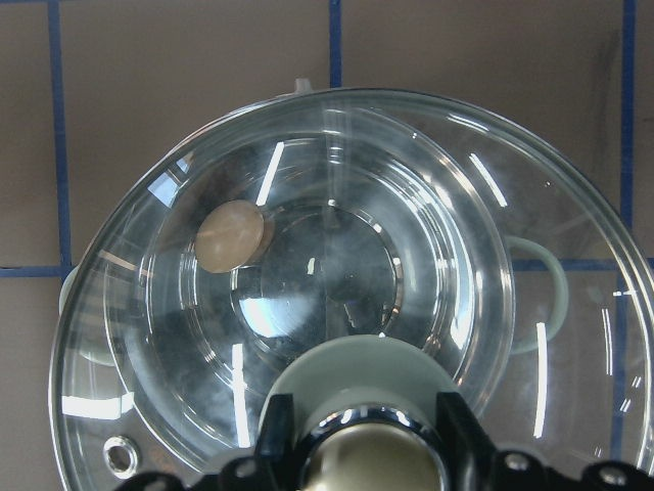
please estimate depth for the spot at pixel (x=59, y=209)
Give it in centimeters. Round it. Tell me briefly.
Along the camera's viewing axis, the spot at pixel (x=59, y=209) is 41cm out.
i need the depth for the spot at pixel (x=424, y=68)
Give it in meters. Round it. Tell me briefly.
In this image, the depth of the spot at pixel (x=424, y=68) is roughly 0.39m.
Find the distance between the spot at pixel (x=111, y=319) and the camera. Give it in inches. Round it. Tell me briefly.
The camera sees the spot at pixel (x=111, y=319) at a depth of 8in.
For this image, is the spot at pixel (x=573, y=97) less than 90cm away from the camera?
Yes.
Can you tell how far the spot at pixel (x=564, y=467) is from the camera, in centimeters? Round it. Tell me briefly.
The spot at pixel (x=564, y=467) appears at a camera distance of 38cm.
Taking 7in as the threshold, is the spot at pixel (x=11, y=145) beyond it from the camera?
Yes.
